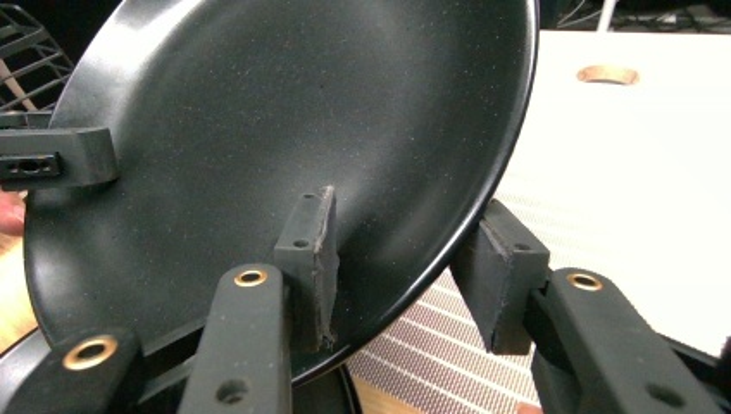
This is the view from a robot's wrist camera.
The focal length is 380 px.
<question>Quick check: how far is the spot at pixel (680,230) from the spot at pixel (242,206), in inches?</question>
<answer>The distance is about 9.2 in.</answer>
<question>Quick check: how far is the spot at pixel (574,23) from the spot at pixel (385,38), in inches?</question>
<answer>The distance is about 71.2 in.</answer>
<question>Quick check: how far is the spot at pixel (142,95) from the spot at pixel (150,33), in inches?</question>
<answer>The distance is about 1.3 in.</answer>
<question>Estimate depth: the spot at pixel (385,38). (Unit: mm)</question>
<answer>The camera is 131 mm from the spot at pixel (385,38).</answer>
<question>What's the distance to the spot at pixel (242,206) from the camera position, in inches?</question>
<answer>About 5.6 in from the camera.</answer>
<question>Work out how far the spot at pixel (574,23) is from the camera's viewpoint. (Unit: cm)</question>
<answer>I'd estimate 154.9 cm.</answer>
